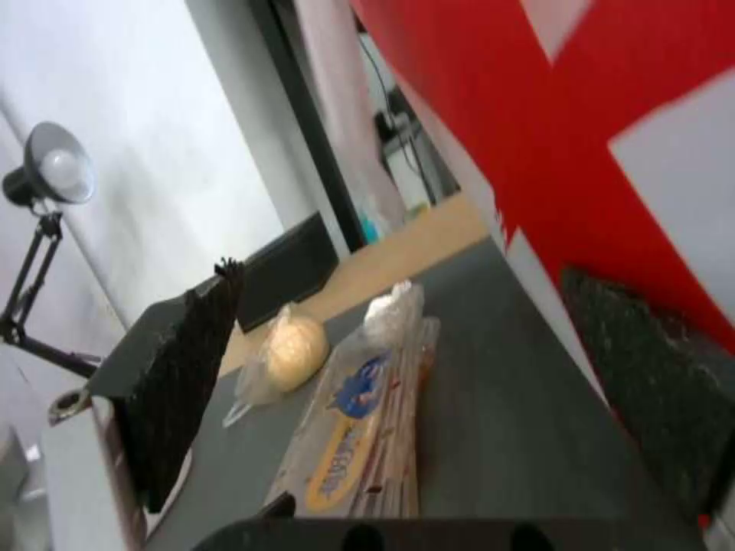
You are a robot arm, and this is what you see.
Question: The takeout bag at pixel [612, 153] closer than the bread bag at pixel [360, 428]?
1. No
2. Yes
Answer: 2

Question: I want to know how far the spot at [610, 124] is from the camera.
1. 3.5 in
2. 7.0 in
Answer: 1

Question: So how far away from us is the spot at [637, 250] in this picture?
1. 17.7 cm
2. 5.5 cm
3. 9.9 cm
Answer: 3

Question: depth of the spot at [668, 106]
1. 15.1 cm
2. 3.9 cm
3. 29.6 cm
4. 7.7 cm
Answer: 4

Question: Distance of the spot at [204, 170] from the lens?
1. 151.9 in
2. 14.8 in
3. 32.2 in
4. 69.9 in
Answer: 3

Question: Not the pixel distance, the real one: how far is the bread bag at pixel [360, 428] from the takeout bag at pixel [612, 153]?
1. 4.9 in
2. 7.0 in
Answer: 2

